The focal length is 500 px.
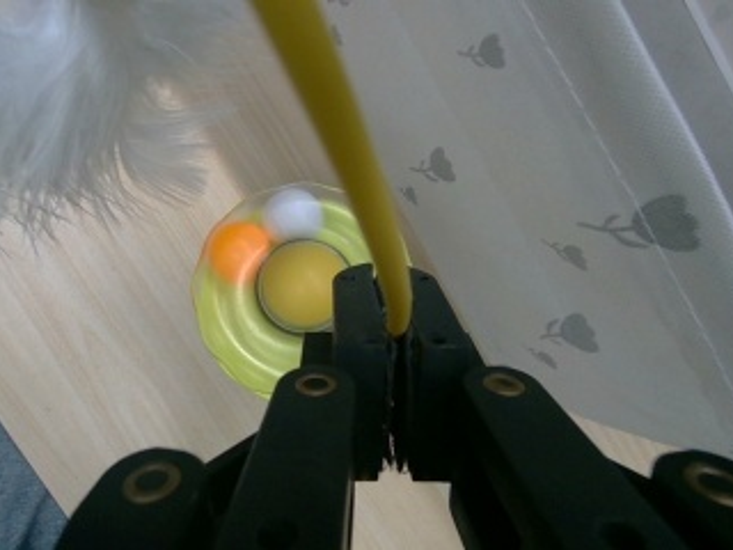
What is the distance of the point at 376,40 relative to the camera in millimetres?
234

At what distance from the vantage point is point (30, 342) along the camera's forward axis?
10.54 inches

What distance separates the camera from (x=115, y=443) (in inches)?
10.92

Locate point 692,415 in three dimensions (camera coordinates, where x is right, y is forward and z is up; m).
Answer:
(0.120, 0.190, -0.052)

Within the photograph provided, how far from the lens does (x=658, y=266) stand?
0.162 m

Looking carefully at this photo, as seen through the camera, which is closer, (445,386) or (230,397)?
(445,386)

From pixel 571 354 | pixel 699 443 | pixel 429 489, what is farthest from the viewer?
pixel 429 489

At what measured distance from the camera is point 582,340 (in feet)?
0.728

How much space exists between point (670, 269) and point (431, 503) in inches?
9.04

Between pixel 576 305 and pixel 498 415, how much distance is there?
160mm

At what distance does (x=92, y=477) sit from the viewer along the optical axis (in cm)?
27.4

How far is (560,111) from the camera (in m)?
0.162

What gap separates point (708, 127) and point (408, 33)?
29.2 centimetres

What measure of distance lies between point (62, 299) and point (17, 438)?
0.082 metres

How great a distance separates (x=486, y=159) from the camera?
21.1cm

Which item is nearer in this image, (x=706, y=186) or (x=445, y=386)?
(x=445, y=386)

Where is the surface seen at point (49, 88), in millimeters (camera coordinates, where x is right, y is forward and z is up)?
(-175, 262, 103)

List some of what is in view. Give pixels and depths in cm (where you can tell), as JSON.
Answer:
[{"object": "yellow hub", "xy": [303, 285]}, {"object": "orange ball", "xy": [237, 250]}, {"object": "white ball", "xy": [294, 211]}, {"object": "fluffy white feather tuft", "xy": [24, 104], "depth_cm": 25.8}, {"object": "thin yellow wand", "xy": [344, 127]}]
